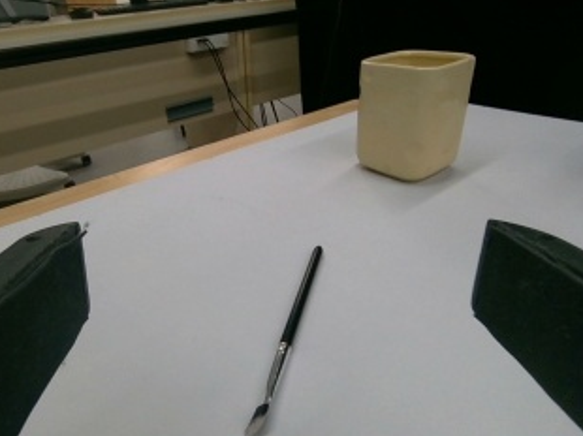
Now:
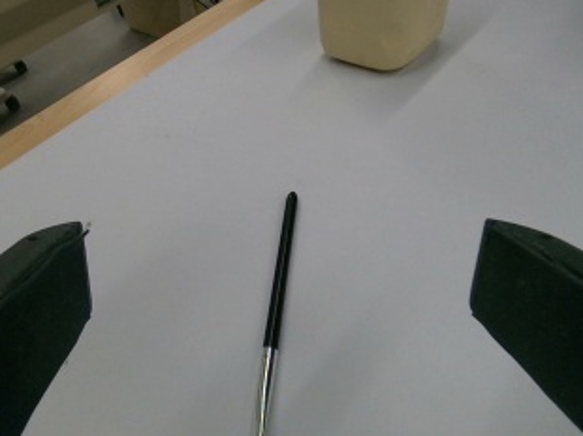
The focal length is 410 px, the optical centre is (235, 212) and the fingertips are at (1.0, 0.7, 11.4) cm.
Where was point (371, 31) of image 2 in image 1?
[397, 146]
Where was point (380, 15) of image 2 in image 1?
[405, 135]
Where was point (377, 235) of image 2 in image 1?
[387, 285]
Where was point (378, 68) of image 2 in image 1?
[401, 177]
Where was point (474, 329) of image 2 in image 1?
[477, 346]
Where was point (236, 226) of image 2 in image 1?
[267, 264]
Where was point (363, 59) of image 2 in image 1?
[389, 168]
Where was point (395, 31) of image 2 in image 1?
[417, 148]
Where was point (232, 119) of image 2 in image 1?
[274, 195]
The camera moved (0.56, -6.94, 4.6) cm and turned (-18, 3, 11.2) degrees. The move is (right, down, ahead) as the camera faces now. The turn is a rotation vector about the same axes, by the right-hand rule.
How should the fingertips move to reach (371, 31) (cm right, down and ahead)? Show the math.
In image 1: (397, 146)
Lens distortion: small
Corrected for the turn = (397, 146) rotated by (18, -3, -11.2) degrees = (360, -28)
Disparity in y = -28 − 31 = -59 px
Pixels from centre = -28 − 212 = -240 px
Depth = (focal length × move down − pixels from centre × move ahead) ÷ disparity = (410 × (-6.94) − (-240) × 4.6) ÷ (-59) = (-2845.4 − (-1104)) ÷ (-59) = -1741.4 ÷ (-59) = 29.5 cm
Right of the camera ≈ 9.8 cm
Down from the camera ≈ -13.2 cm
Offset = (right, down, depth) − fingertips = (9.8, -13.2, 29.5) − (1.0, 0.7, 11.4) = (8.8, -13.9, 18.1) cm
If I closed now, would that point be between the fingertips? no
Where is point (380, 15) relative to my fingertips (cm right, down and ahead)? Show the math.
In image 1: (405, 135)
Lens distortion: small
Corrected for the turn = (405, 135) rotated by (18, -3, -11.2) degrees = (367, -43)
Disparity in y = -43 − 15 = -58 px
Pixels from centre = -43 − 212 = -255 px
Depth = (focal length × move down − pixels from centre × move ahead) ÷ disparity = (410 × (-6.94) − (-255) × 4.6) ÷ (-58) = (-2845.4 − (-1173)) ÷ (-58) = -1672.4 ÷ (-58) = 28.8 cm
Right of the camera ≈ 10.3 cm
Down from the camera ≈ -14.0 cm
Offset = (right, down, depth) − fingertips = (10.3, -14.0, 28.8) − (1.0, 0.7, 11.4) = (9.3, -14.7, 17.4) cm
If I closed now, would that point be between the fingertips? no
